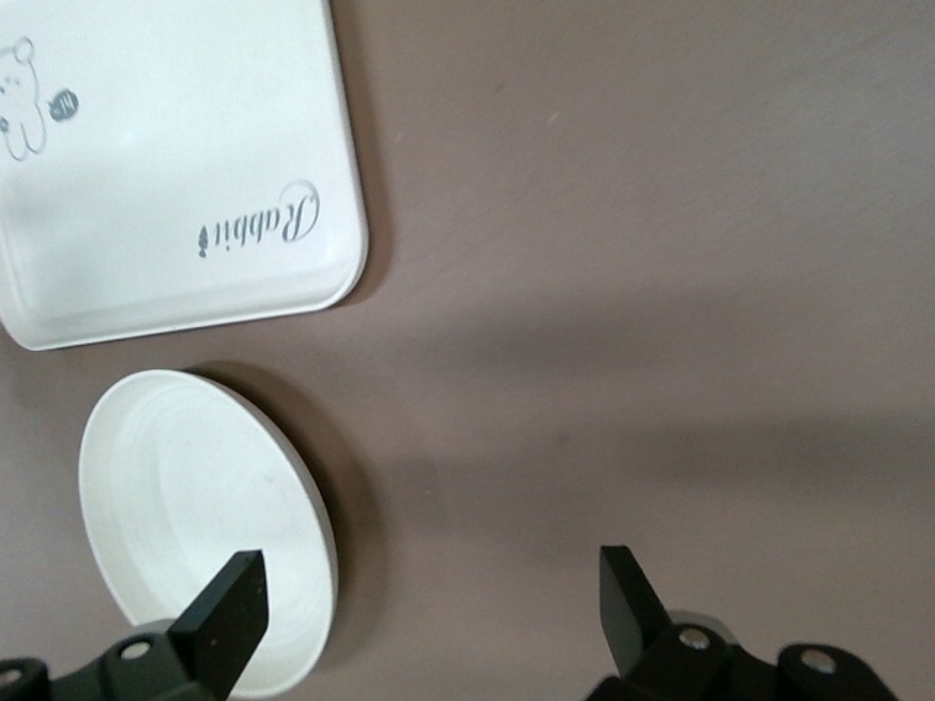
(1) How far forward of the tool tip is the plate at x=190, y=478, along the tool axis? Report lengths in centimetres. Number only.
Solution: 17.6
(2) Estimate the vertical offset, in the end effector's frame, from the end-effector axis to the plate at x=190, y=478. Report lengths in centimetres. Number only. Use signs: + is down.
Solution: 3.7
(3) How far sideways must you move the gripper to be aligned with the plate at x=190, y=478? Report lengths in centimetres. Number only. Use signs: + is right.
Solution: -15.8
